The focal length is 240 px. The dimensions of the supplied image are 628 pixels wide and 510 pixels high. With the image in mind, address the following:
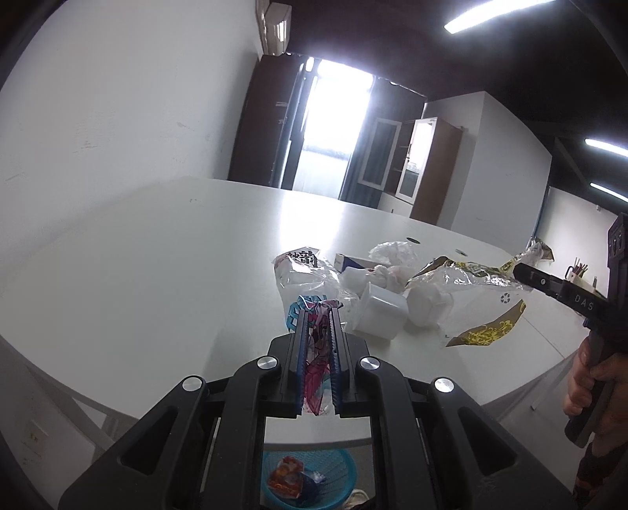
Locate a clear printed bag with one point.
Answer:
(302,267)

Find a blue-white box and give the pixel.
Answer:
[347,260]

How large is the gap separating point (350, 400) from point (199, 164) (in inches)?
63.81

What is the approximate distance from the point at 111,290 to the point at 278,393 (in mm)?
339

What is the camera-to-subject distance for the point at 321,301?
140mm

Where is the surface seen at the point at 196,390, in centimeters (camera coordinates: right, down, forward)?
(-3.8, 4.1, 6.1)

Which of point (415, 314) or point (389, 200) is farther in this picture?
point (389, 200)

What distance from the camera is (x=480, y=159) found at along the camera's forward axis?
1990 millimetres

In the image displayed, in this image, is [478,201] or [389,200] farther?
[389,200]

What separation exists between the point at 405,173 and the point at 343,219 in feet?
7.19

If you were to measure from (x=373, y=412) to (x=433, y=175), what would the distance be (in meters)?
2.74

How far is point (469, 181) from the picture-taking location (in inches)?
82.46

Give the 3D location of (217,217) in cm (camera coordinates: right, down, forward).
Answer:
(-27.4, -11.7, 61.5)

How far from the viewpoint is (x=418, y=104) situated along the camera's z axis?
110.05 inches

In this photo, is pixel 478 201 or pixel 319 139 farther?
pixel 319 139

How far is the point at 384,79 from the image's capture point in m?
2.64

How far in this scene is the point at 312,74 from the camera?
8.901ft

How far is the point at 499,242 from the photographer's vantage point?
7.919 ft

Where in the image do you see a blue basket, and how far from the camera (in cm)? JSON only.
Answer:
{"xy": [345, 467], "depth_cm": 50.1}

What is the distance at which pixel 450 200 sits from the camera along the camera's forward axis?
233.4 centimetres
